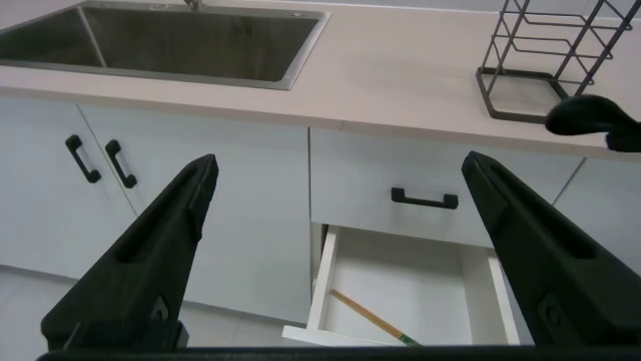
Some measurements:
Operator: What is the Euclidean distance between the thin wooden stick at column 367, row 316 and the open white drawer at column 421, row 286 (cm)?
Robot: 14.1 centimetres
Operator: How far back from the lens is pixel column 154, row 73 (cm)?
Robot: 54.4 centimetres
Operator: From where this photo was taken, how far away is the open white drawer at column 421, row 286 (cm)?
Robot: 71.2 centimetres
